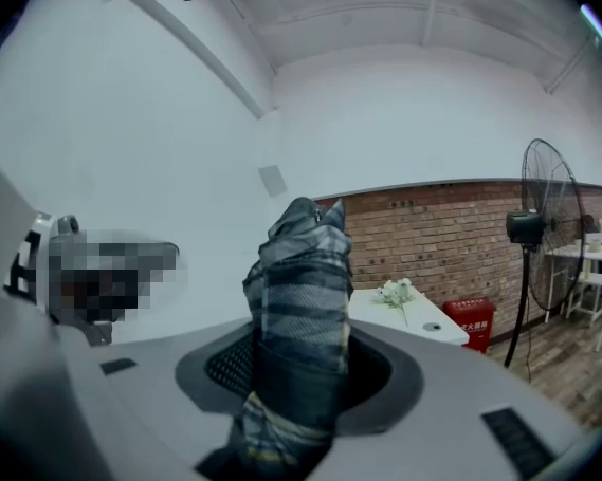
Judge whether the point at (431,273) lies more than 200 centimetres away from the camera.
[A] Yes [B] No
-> [B] No
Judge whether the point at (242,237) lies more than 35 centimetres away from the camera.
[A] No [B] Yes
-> [B] Yes
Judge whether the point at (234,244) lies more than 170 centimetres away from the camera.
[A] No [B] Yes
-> [A] No
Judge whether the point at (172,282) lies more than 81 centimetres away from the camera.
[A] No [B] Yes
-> [A] No
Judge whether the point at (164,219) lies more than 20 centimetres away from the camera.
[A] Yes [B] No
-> [A] Yes
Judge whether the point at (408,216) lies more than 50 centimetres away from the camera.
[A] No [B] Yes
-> [B] Yes
